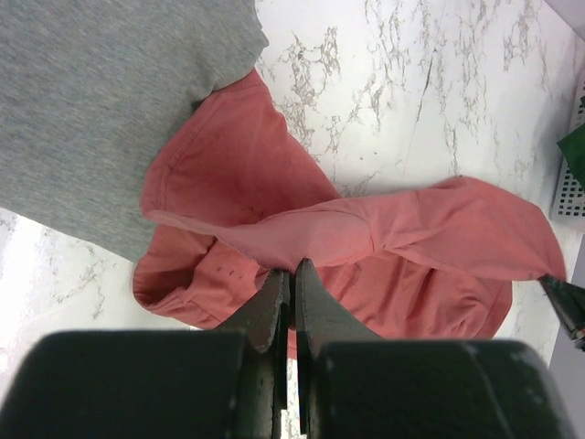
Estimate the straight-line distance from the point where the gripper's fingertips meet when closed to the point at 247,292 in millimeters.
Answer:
236

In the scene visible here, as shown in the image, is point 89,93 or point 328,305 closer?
point 328,305

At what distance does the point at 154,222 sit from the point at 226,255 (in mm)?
91

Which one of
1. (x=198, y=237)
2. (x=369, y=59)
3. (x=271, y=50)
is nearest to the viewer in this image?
(x=198, y=237)

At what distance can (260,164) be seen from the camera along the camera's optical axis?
345mm

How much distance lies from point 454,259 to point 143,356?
528 mm

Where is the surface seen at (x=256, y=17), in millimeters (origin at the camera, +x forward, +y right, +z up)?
(327, -38, 187)

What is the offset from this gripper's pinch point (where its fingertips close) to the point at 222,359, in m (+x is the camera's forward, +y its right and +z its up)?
(-0.116, -0.005, 0.006)

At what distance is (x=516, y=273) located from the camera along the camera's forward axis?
1.767 ft

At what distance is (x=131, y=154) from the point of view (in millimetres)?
266

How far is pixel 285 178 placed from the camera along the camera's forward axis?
0.362 meters

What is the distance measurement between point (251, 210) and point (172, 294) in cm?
10.5

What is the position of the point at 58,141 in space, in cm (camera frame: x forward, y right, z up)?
(24.1, -16.3, 5.4)

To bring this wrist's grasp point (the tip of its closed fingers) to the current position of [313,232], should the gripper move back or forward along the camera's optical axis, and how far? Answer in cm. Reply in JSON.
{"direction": "forward", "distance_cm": 10.9}

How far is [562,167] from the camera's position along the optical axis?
63.4 cm

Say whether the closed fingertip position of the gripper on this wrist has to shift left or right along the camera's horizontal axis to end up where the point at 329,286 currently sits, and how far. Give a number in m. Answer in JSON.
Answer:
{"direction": "right", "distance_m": 0.039}

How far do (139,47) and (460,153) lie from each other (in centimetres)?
43.3

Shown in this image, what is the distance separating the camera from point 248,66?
307mm

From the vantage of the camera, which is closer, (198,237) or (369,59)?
(198,237)

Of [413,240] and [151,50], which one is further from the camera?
[413,240]

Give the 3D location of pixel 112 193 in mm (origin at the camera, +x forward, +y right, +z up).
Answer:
(262, -136, 20)

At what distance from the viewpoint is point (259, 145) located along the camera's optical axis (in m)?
0.339

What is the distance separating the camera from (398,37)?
0.437 meters

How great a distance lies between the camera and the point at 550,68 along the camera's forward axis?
594 millimetres

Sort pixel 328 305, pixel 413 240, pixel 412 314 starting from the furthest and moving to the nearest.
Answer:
1. pixel 412 314
2. pixel 413 240
3. pixel 328 305

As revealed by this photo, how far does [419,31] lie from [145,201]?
1.291 feet

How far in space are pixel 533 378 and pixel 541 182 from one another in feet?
2.376
